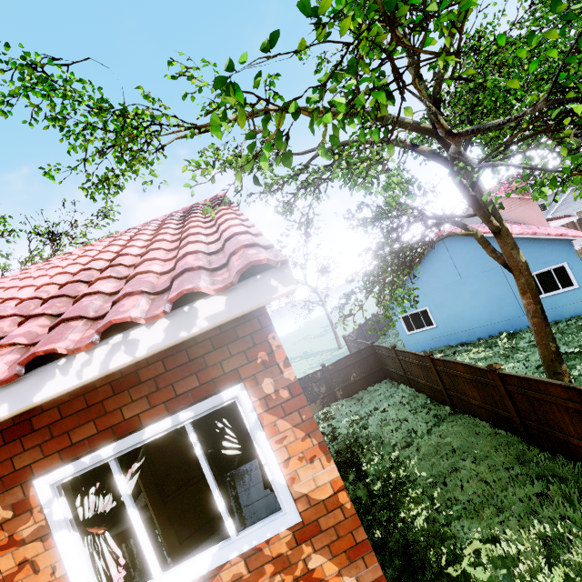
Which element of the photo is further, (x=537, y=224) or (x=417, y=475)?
(x=537, y=224)

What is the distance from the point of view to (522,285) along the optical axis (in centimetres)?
873

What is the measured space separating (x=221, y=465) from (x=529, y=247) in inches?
700

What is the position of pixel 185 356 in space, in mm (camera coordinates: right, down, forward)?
(-1031, 633, 2832)

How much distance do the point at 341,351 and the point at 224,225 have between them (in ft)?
97.8

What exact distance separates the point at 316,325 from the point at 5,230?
221ft

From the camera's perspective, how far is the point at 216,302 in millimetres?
2295

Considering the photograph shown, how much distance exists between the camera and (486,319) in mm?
17125

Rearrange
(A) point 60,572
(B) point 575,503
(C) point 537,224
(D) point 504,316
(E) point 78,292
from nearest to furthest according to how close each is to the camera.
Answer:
(A) point 60,572
(E) point 78,292
(B) point 575,503
(D) point 504,316
(C) point 537,224

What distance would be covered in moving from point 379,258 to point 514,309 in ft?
38.5

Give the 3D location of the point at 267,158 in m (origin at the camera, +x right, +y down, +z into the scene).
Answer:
(-0.18, -1.02, 2.23)

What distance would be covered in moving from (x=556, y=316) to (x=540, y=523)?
13.0m

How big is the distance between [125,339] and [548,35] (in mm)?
4616

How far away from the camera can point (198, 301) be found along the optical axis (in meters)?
2.30

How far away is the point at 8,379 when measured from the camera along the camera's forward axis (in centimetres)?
209

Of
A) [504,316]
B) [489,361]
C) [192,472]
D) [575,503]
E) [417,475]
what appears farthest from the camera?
[504,316]

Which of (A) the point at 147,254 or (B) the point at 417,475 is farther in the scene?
(B) the point at 417,475

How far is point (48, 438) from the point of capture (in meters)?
2.66

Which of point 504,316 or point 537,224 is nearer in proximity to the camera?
point 504,316

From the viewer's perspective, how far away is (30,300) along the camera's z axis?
370 centimetres

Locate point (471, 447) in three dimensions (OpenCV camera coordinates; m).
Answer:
(5.56, 4.83, 8.97)

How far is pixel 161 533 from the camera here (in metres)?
4.26

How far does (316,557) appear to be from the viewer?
2.75 metres
